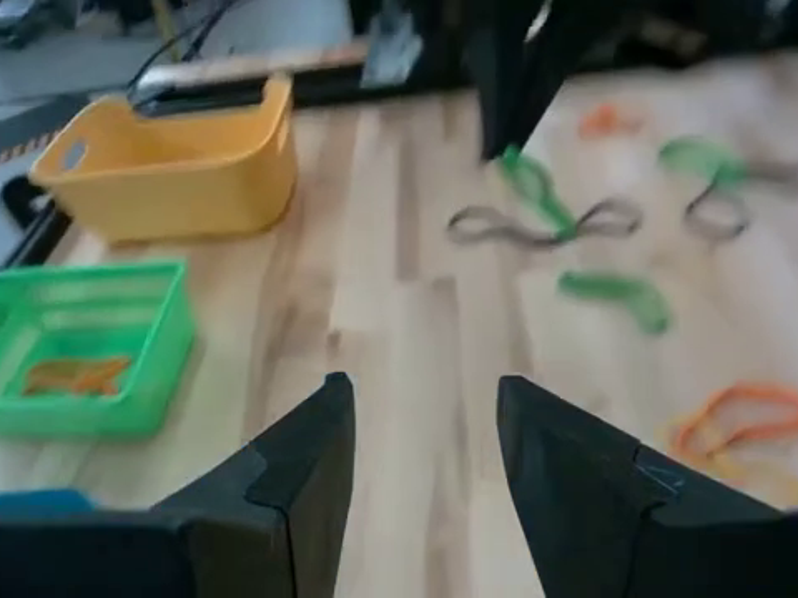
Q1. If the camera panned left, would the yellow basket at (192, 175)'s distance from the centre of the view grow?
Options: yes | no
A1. no

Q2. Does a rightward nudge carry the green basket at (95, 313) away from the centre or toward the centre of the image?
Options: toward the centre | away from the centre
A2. toward the centre

